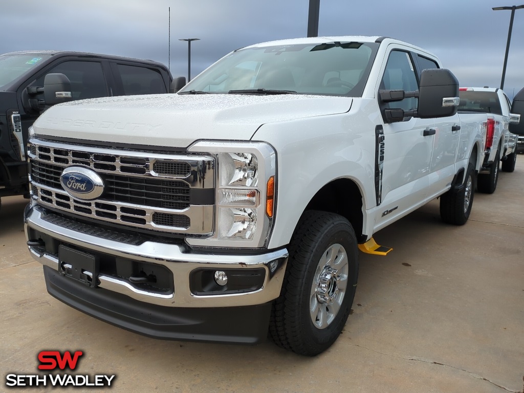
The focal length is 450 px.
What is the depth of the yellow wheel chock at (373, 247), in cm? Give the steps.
Edges: (358, 245), (392, 249)
True span ≈ 26.8 cm
Span in the image = √((392 - 358)² + (249 - 245)²) = 34 px
Depth = focal length × true span / span in the image = 450 × 26.8 / 34 = 354.7 cm
